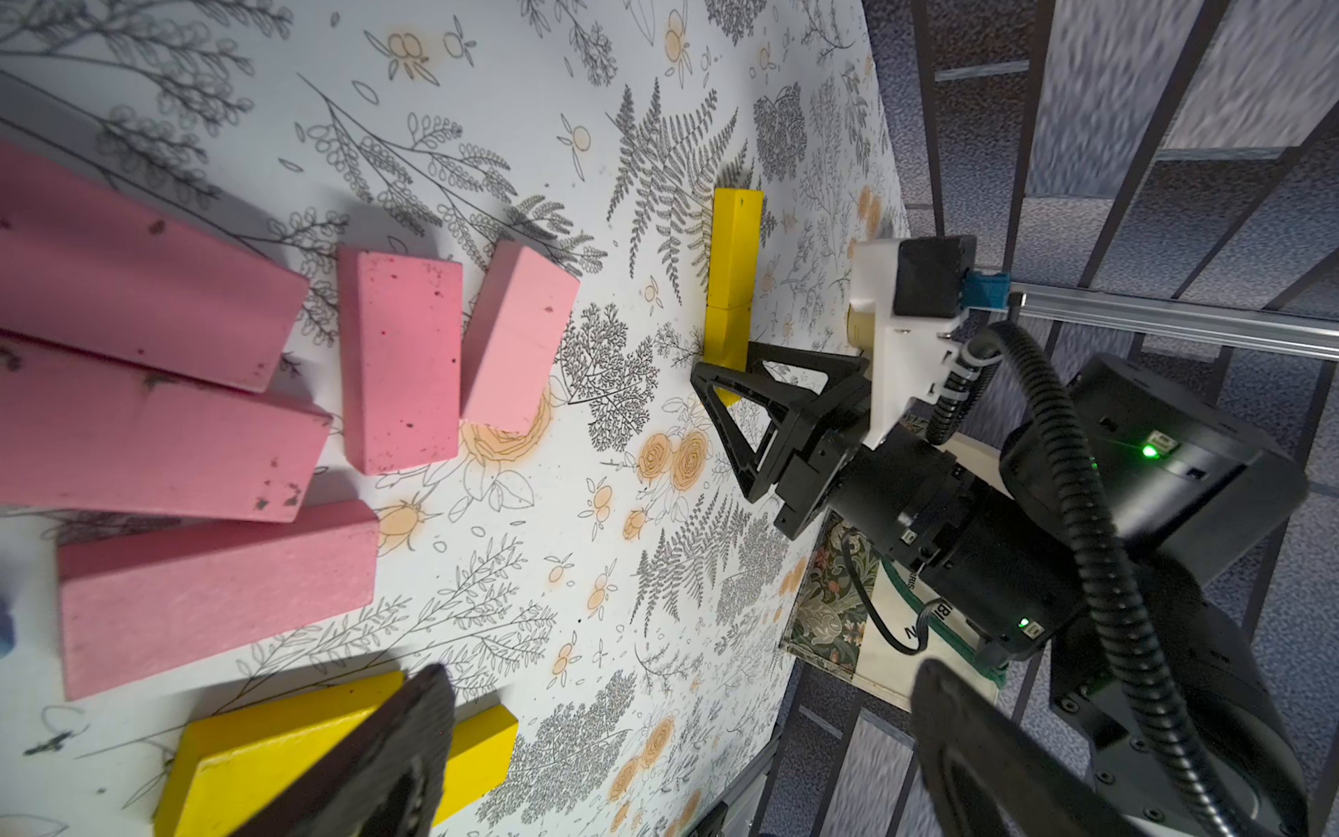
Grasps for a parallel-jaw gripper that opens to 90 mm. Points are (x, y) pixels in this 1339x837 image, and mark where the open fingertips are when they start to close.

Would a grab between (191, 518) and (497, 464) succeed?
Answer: No

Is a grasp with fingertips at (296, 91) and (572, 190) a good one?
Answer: No

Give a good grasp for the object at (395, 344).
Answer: [[418, 480], [510, 220]]

